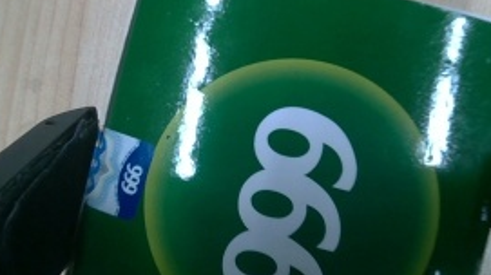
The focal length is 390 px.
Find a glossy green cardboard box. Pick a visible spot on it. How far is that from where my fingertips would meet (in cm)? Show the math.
Where the fingertips would meet: pixel (274, 127), depth: about 11.4 cm
Glossy green cardboard box: pixel (307, 142), depth: about 7.3 cm
Ahead = object depth - fingertip depth = 7.3 - 11.4 = -4.1 cm
Right of the fingertips: about 0.3 cm
Down from the fingertips: about 0.0 cm
Distance = sqrt(ahead^2 + right^2 + down^2) = sqrt((-4.1)^2 + 0.3^2 + 0.0^2) = 4.1 cm
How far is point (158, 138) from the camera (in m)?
0.074
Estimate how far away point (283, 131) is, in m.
0.073
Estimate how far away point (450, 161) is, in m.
0.073
